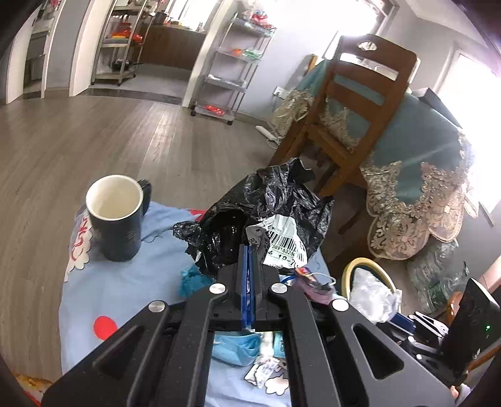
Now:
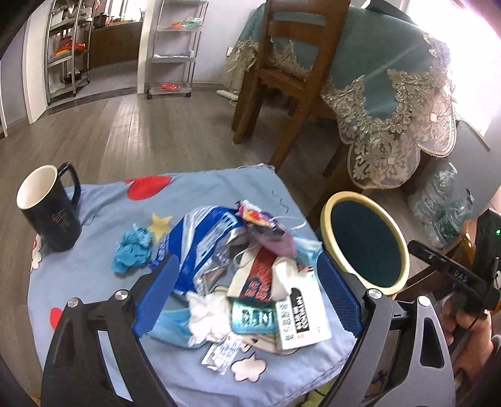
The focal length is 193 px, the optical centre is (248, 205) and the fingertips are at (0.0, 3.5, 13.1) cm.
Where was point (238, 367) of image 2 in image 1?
[270, 383]
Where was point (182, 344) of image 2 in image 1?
[237, 362]
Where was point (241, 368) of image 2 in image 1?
[272, 383]
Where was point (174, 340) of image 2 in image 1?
[233, 358]
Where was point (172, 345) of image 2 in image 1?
[224, 363]
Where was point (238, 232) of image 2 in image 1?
[292, 283]
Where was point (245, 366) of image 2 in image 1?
[276, 383]
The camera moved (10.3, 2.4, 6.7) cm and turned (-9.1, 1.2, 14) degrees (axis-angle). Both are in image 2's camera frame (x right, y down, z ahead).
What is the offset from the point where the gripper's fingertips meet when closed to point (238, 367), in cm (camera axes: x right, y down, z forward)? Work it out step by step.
Match in image 1: (270, 383)
Lens distortion: too large to triangulate
Depth by eye ≈ 17.4 cm
Right of the camera ≈ -1.2 cm
Down from the camera ≈ 19.9 cm
From the fingertips = (right, down, depth) - fingertips = (-1.2, 19.9, 17.4) - (0.0, 3.5, 13.1) = (-1.2, 16.4, 4.3) cm
Between the fingers? no
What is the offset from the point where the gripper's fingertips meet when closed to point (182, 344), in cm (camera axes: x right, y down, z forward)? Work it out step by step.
Match in image 1: (237, 362)
Lens distortion: too large to triangulate
Depth by eye ≈ 16.7 cm
Right of the camera ≈ -7.4 cm
Down from the camera ≈ 15.8 cm
From the fingertips = (right, down, depth) - fingertips = (-7.4, 15.8, 16.7) - (0.0, 3.5, 13.1) = (-7.4, 12.3, 3.6) cm
Between the fingers? no
